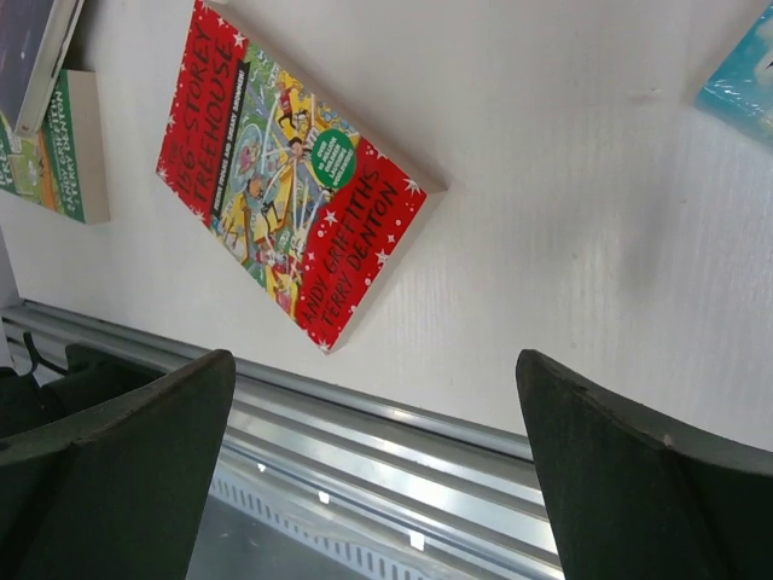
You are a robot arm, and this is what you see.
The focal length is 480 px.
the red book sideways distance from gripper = 5 centimetres left
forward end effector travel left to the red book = 15 centimetres
